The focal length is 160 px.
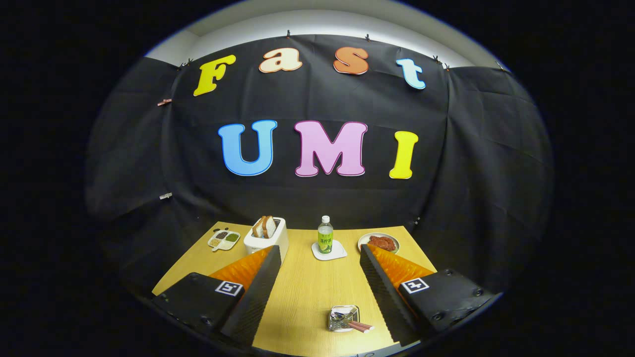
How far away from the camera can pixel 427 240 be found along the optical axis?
2.982ft

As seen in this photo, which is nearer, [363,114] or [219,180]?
[363,114]

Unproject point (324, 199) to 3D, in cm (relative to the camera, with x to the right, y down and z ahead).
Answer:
(1.9, 9.2, 89.9)

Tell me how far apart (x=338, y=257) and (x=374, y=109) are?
0.836 m

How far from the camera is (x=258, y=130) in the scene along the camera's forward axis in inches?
29.56

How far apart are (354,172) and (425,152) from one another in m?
0.479

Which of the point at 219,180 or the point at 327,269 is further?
the point at 219,180

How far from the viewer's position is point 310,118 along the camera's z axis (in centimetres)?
74.5

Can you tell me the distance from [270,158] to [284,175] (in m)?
0.127

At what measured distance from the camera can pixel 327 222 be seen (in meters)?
0.631

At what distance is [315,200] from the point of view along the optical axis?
89.9 cm

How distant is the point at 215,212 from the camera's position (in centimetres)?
94.0

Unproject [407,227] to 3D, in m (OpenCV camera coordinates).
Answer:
(0.606, 0.346, 1.000)

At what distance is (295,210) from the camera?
921 mm

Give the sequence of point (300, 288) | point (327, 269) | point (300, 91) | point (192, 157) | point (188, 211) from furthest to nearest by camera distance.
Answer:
point (188, 211), point (192, 157), point (300, 91), point (327, 269), point (300, 288)

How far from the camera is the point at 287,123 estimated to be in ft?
2.456

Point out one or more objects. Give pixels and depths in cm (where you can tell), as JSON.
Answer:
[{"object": "white coaster", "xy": [338, 252], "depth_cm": 66.5}, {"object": "wooden table", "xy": [303, 293], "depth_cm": 44.2}, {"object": "white toaster", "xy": [267, 237], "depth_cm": 57.6}, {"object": "small square wire cutlery holder", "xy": [342, 319]}, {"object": "round plate", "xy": [378, 242], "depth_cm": 64.6}]

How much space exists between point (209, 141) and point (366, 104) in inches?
35.95
